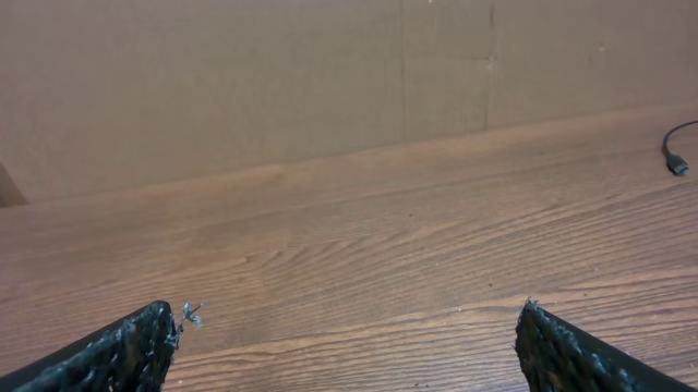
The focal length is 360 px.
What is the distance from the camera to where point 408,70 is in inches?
22.55

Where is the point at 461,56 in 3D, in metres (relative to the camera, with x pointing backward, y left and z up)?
(-0.571, -0.181, 0.228)

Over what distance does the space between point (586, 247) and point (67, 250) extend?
61.5 cm

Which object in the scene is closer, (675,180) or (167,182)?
(675,180)

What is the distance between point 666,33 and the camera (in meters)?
0.59

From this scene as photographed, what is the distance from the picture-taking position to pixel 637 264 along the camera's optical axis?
1.046 feet

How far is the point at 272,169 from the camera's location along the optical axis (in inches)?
23.60

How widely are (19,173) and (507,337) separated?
74.4cm

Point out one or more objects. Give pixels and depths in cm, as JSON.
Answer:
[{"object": "plug", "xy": [676, 163], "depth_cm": 44.7}]

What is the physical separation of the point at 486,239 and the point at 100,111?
586 millimetres

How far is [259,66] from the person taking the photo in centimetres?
54.4

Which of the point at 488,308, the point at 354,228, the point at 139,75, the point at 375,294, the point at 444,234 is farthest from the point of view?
the point at 139,75

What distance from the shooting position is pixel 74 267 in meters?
0.43

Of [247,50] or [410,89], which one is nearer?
[247,50]

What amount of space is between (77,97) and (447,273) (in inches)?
23.10

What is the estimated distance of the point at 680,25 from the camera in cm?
58.7

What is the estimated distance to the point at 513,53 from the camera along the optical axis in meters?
0.58

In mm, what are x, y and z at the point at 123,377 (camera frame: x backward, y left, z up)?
(-75, 48, -39)
